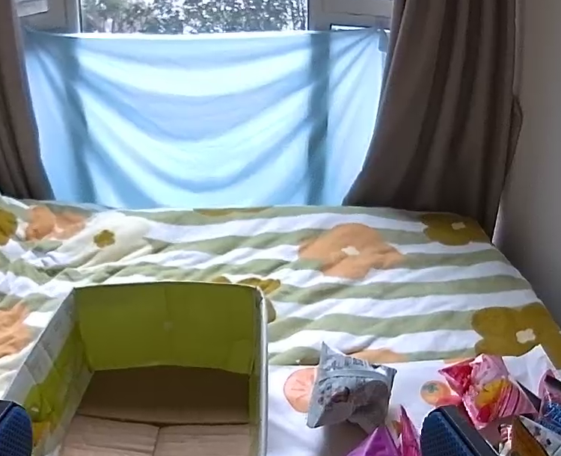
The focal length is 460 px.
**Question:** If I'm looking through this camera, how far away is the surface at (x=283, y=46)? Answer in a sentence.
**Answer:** The photo places the surface at (x=283, y=46) at a depth of 1.49 meters.

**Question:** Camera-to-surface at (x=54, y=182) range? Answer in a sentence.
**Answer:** Along the camera's viewing axis, the surface at (x=54, y=182) is 1.57 meters out.

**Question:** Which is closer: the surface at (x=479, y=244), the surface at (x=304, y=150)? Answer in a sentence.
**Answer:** Of the two, the surface at (x=479, y=244) and the surface at (x=304, y=150), the one nearest the camera is the surface at (x=479, y=244).

